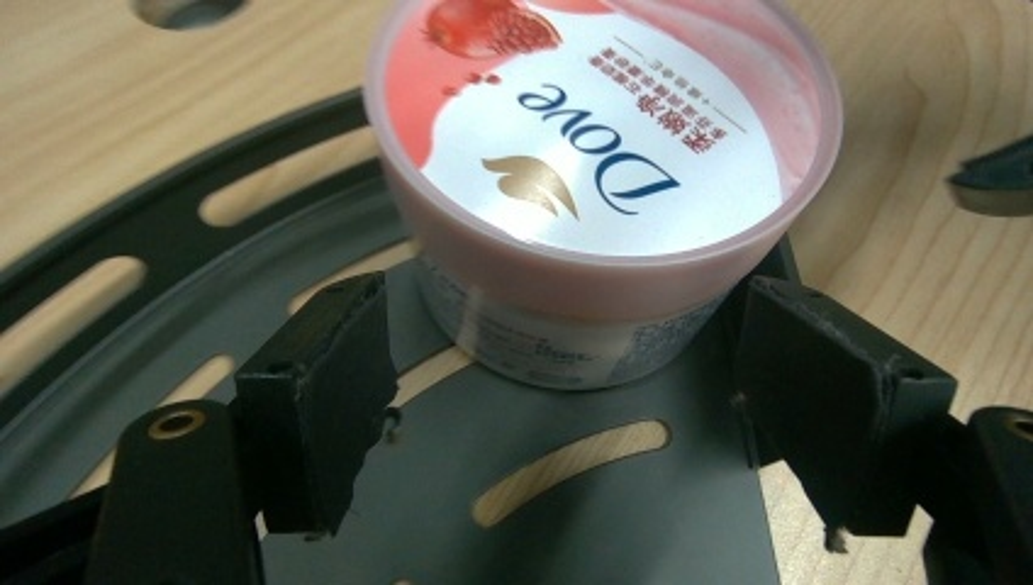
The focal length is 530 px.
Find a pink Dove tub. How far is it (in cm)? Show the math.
Position in the image: (607, 132)
Edge pixels: (395, 195), (812, 195)
Apparent span = 812 - 395 = 417 px
Actual span ≈ 7.7 cm
Depth = focal length × actual span / apparent span = 530 × 7.7 / 417 = 9.8 cm
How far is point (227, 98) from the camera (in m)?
0.20
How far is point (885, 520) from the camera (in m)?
0.07
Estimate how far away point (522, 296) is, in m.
0.10
